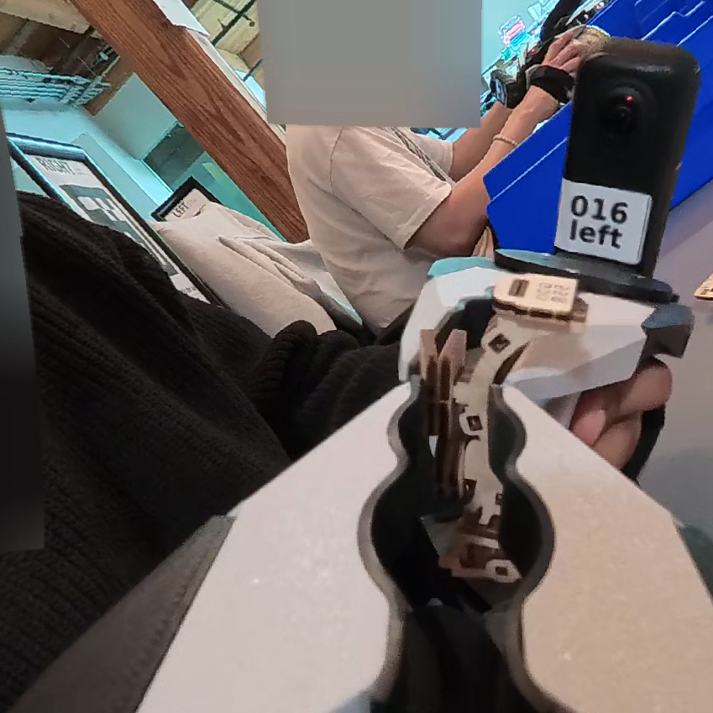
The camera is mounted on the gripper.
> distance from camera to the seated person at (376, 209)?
49 in
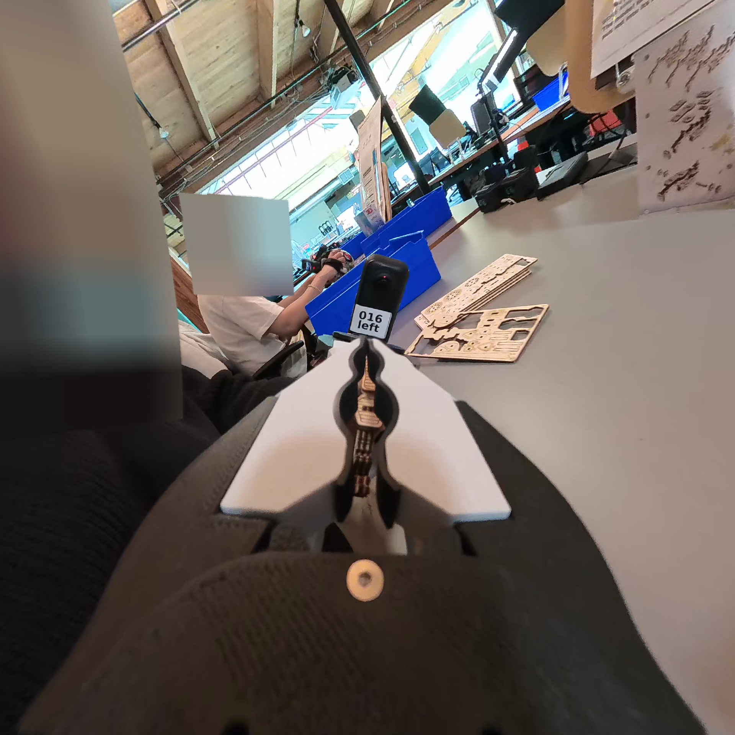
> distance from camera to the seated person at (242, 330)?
47 in
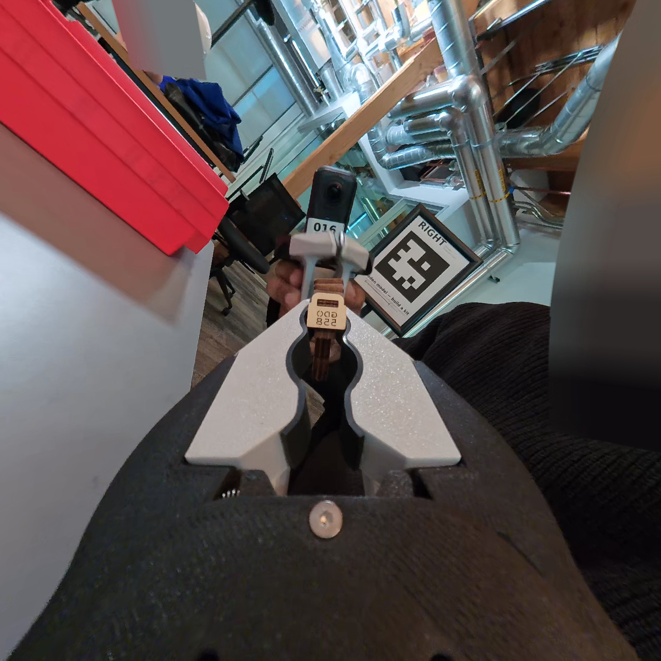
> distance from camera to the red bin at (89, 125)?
10 in
